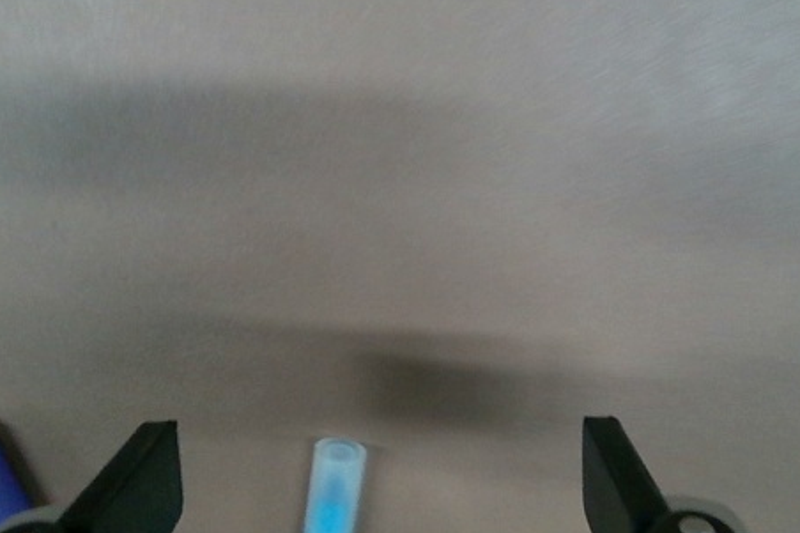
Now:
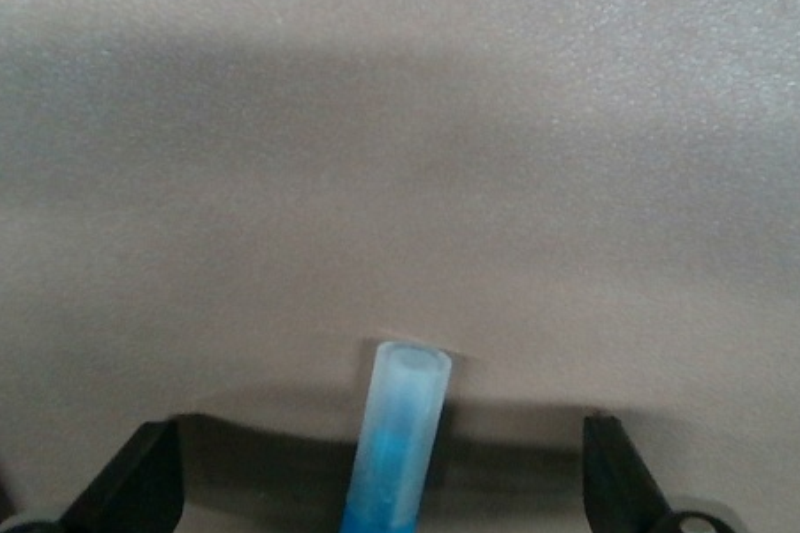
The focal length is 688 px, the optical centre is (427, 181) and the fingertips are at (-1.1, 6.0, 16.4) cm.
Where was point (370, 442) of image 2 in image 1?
[313, 508]
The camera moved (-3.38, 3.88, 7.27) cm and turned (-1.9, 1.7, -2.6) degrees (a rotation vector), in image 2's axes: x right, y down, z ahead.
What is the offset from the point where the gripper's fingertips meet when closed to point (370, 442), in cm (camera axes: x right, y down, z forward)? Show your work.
In image 1: (313, 508)
Lens distortion: small
With the camera's turn undone = (313, 508) rotated by (1.9, -1.7, 2.6) degrees = (280, 476)
Parallax in x = 280 - 370 = -90 px
Pixels from centre = 280 - 427 = -147 px
Depth = (focal length * move right - pixels from centre * move ahead) / parallax = (688 * (-3.38) - (-147) * 7.27) / (-90) = (-2325.44 - (-1068.69)) / (-90) = -1256.75 / (-90) = 14.0 cm
Right of the camera = (x - centre x) * depth / focal length = (370 - 427) * 14.0 / 688 = -1.2 cm
Down from the camera = (y - centre y) * depth / focal length = (442 - 181) * 14.0 / 688 = 5.3 cm
From the fingertips = (right, down, depth) - fingertips = (-1.2, 5.3, 14.0) - (-1.1, 6.0, 16.4) = (-0.1, -0.7, -2.4) cm
Between the fingers? yes
